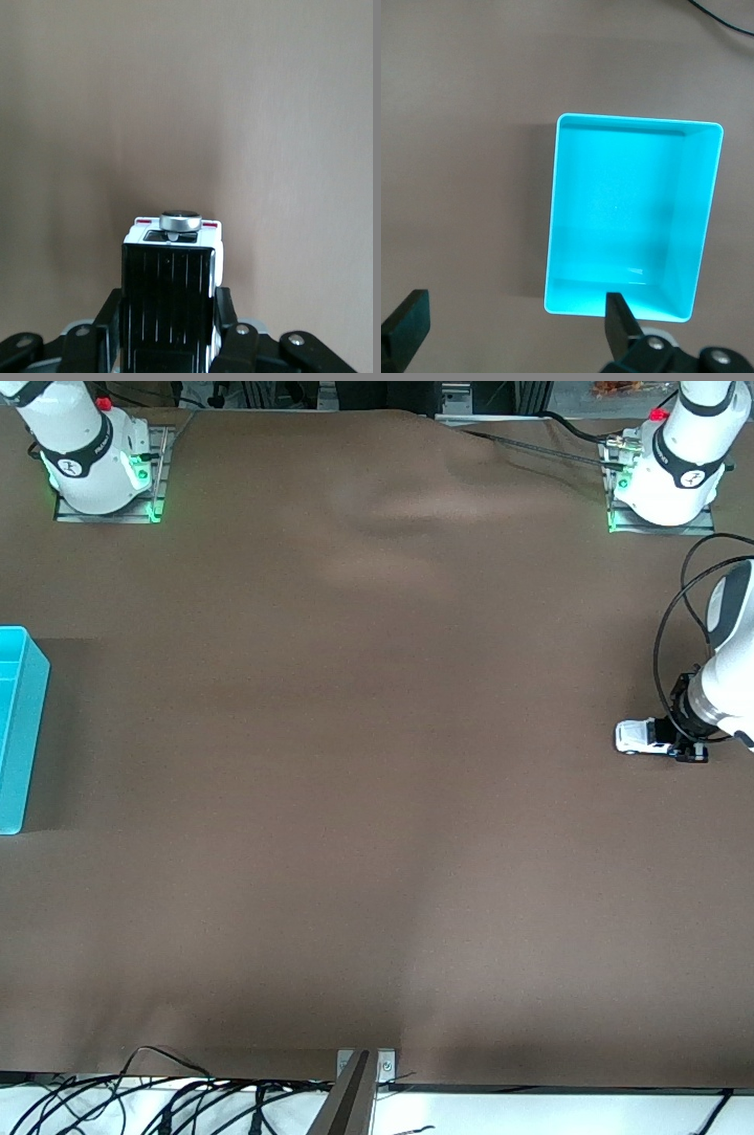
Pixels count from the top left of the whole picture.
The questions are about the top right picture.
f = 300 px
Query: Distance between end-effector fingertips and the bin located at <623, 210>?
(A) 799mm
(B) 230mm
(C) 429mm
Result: (C) 429mm
